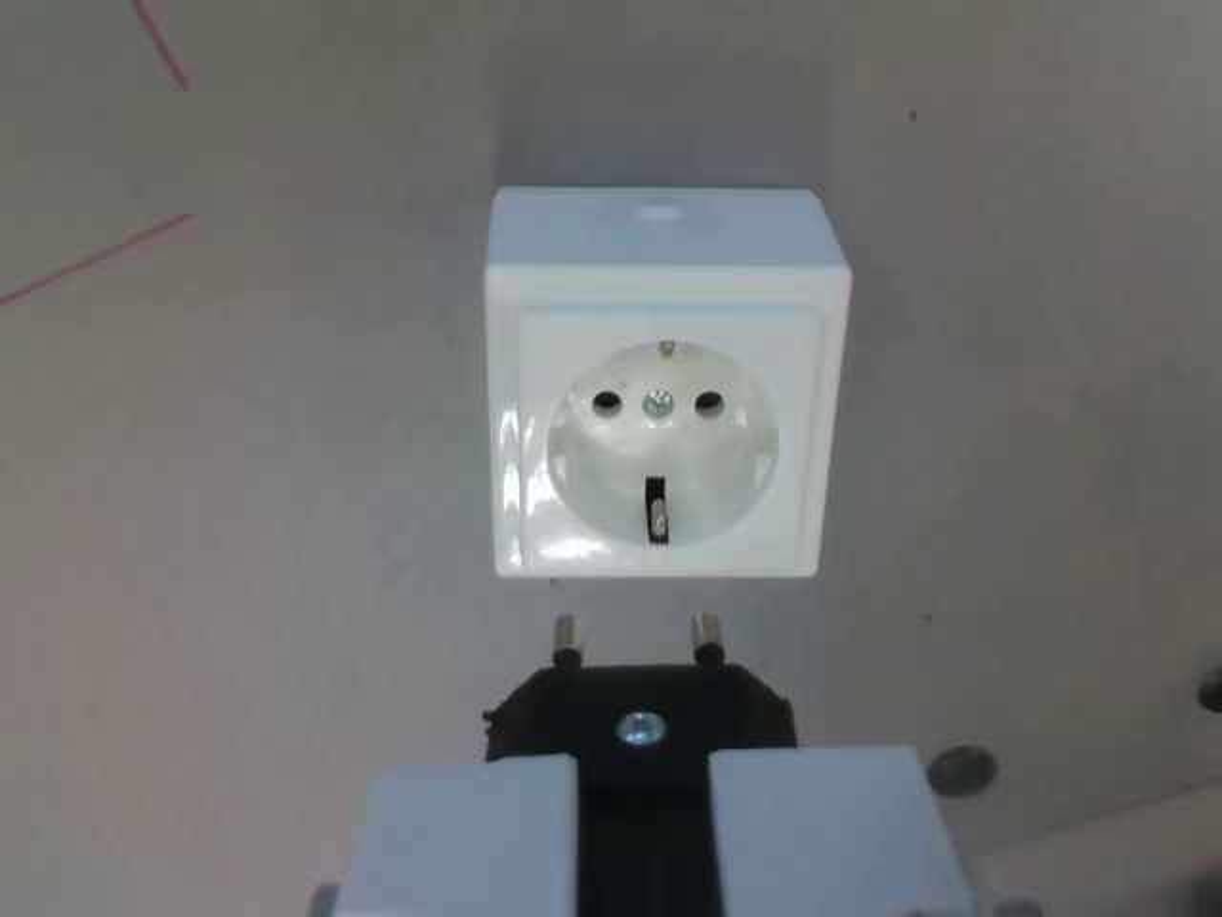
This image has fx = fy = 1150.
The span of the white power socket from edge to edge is 0.058 meters.
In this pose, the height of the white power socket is 0.053 meters.
